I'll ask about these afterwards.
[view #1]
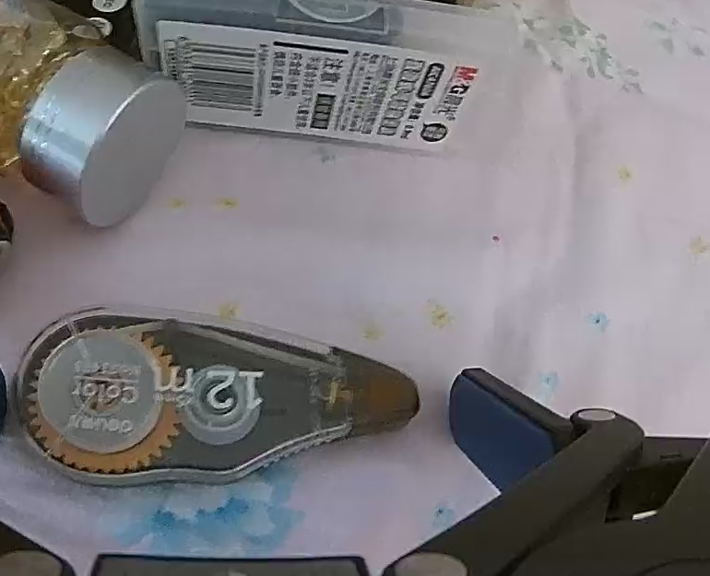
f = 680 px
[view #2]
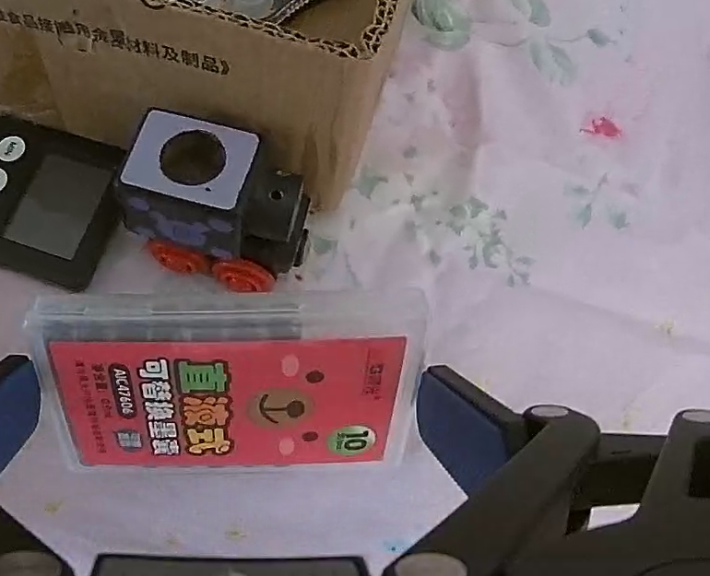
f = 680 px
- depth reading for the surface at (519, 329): 22.0 cm
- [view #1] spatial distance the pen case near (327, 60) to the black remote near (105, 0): 8.8 cm
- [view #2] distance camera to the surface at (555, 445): 8.8 cm
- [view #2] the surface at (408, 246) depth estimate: 22.6 cm
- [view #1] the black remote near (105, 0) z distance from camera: 18.8 cm
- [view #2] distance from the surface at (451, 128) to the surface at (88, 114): 13.0 cm
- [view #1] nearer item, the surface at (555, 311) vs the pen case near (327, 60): the pen case near (327, 60)
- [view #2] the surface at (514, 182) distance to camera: 24.4 cm
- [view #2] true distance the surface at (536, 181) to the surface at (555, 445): 17.4 cm
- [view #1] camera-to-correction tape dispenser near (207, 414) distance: 13.8 cm
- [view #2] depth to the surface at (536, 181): 24.6 cm
